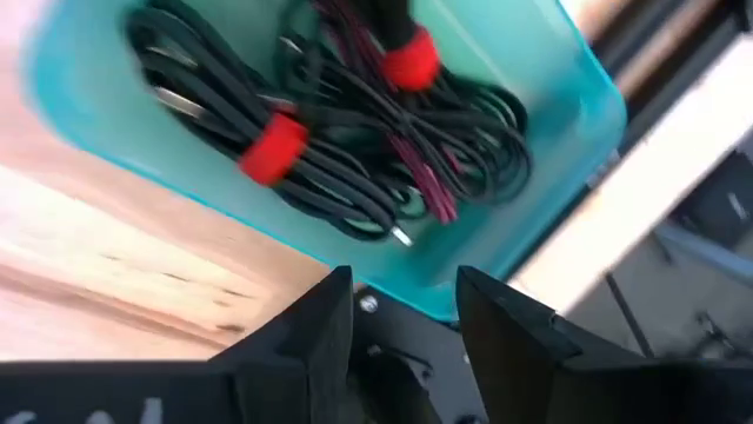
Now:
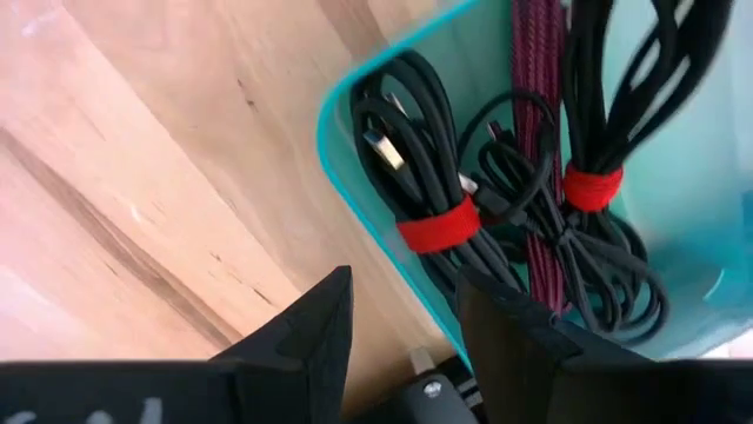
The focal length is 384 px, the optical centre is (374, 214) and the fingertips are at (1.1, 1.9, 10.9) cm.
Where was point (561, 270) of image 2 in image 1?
[424, 160]
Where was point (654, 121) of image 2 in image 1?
out of view
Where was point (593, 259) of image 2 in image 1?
[448, 134]
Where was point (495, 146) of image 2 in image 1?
[303, 57]
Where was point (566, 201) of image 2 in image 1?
[395, 85]
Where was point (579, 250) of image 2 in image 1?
[430, 130]
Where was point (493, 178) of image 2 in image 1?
[311, 92]
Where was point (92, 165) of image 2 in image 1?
out of view
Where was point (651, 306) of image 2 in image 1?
[518, 159]
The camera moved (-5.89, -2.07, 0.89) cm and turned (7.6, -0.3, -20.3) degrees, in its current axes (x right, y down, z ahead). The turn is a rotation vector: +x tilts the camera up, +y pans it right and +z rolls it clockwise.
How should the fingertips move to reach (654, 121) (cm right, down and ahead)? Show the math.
In image 1: out of view, so can't triangulate
Depth by eye ≈ 12.7 cm
Right of the camera = (x - centre x) * depth / focal length = (654 - 374) * 12.7 / 384 = 9.3 cm
Down from the camera = (y - centre y) * depth / focal length = (121 - 214) * 12.7 / 384 = -3.1 cm
Offset = (right, down, depth) - fingertips = (9.3, -3.1, 12.7) - (1.1, 1.9, 10.9) = (8.2, -5.0, 1.8) cm
Between the fingers? no
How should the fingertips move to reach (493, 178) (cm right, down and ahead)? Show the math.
In image 1: (311, 92)
Lens distortion: small
With the camera's turn undone = (311, 92) rotated by (-7.6, 0.3, 20.3) degrees = (351, 132)
Shift in x = 351 - 493 = -142 px
Pixels from centre = 351 - 374 = -23 px
Depth = (focal length * move right - pixels from centre * move ahead) / shift = (384 * (-5.89) - (-23) * 0.89) / (-142) = (-2261.76 - (-20.47)) / (-142) = -2241.29 / (-142) = 15.8 cm
Right of the camera = (x - centre x) * depth / focal length = (493 - 374) * 15.8 / 384 = 4.9 cm
Down from the camera = (y - centre y) * depth / focal length = (178 - 214) * 15.8 / 384 = -1.5 cm
Offset = (right, down, depth) - fingertips = (4.9, -1.5, 15.8) - (1.1, 1.9, 10.9) = (3.8, -3.4, 4.9) cm
Between the fingers? no
